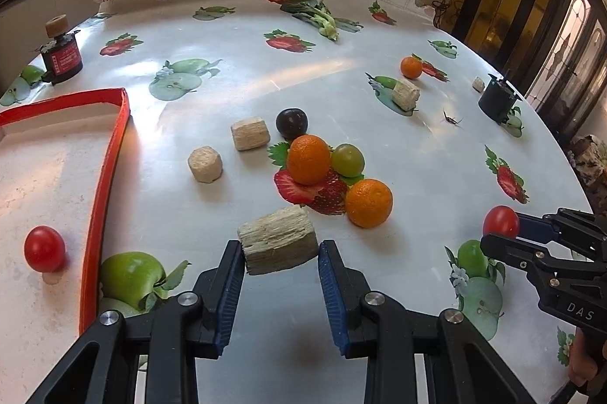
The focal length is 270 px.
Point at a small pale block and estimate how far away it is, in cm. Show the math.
Location: (277, 242)
Edges: (244, 251), (314, 229)
Size in pixels = sqrt((314 - 244)**2 + (251 - 229)**2) = 73 px
Physical size ~ 3.2 cm
Distance from the camera = focal length * physical size / size in pixels = 270 * 3.2 / 73 = 11.8 cm
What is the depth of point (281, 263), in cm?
11.7
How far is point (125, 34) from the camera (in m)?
0.36
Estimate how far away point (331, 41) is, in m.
0.40
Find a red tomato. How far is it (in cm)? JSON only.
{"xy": [501, 220], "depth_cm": 14.3}
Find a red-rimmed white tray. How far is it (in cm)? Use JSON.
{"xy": [49, 171], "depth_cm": 17.7}
